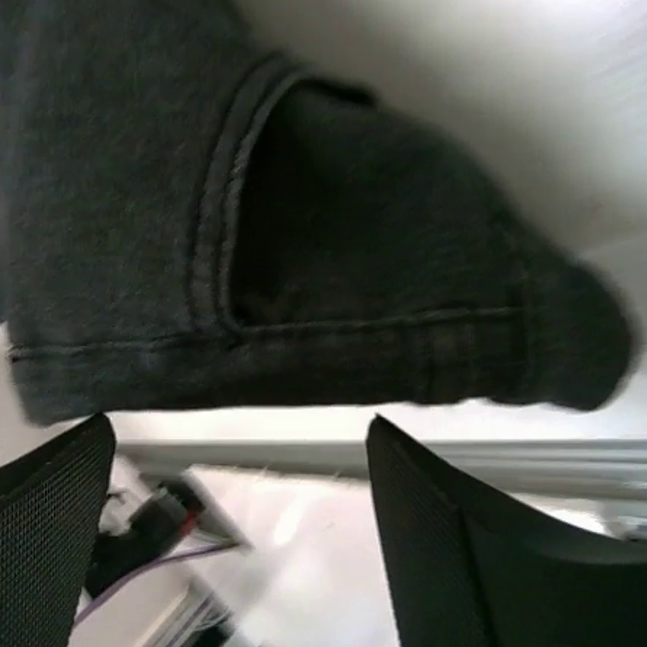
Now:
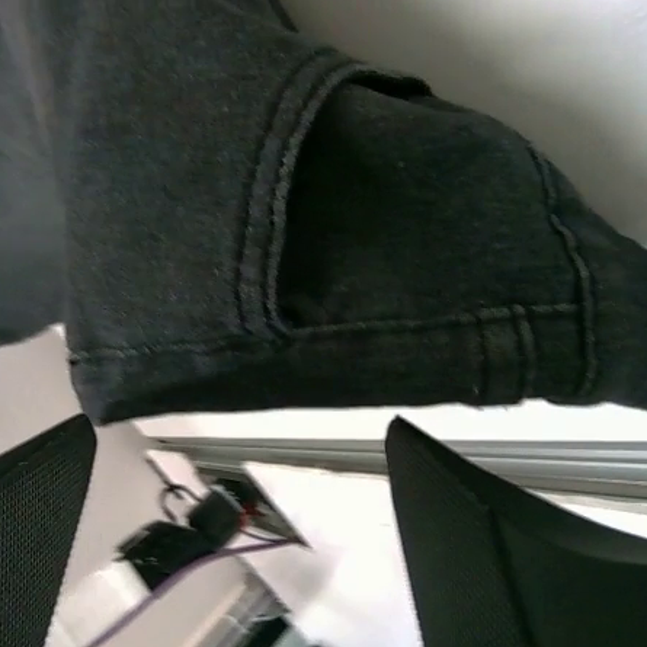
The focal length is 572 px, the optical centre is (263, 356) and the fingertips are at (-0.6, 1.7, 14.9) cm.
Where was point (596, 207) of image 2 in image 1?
[534, 217]
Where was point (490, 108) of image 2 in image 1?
[438, 120]
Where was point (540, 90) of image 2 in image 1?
[484, 106]
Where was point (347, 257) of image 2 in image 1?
[297, 257]
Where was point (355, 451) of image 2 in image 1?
[300, 453]
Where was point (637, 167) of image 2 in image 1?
[571, 182]
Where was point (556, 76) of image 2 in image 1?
[499, 93]
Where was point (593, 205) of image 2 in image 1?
[531, 216]
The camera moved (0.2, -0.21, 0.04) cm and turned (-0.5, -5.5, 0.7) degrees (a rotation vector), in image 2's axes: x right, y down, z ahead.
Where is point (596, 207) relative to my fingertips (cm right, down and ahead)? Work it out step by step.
In image 1: (534, 217)
Lens distortion: small
With the camera's turn undone = (534, 217) rotated by (0.5, 5.5, -0.7) degrees = (603, 200)
Disparity in x = 603 − 596 = 7 px, too small to triangulate
Depth ≈ 16.6 cm
Right of the camera ≈ 9.8 cm
Down from the camera ≈ -4.4 cm
Offset = (right, down, depth) − fingertips = (9.8, -4.4, 16.6) − (-0.6, 1.7, 14.9) = (10.4, -6.1, 1.7) cm
Would the fingertips close on that exact spot? no
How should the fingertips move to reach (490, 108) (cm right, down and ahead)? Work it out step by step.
In image 1: (438, 120)
Lens distortion: small
With the camera's turn undone = (438, 120) rotated by (0.5, 5.5, -0.7) degrees = (498, 103)
Disparity in x = 498 − 490 = 8 px, too small to triangulate
Depth ≈ 16.9 cm
Right of the camera = (x − centre x) × depth / focal length = (490 − 263) × 16.9 / 572 = 6.7 cm
Down from the camera = (y − centre y) × depth / focal length = (108 − 356) × 16.9 / 572 = -7.3 cm
Offset = (right, down, depth) − fingertips = (6.7, -7.3, 16.9) − (-0.6, 1.7, 14.9) = (7.3, -9.0, 2.0) cm
Would the fingertips close on that exact spot? no
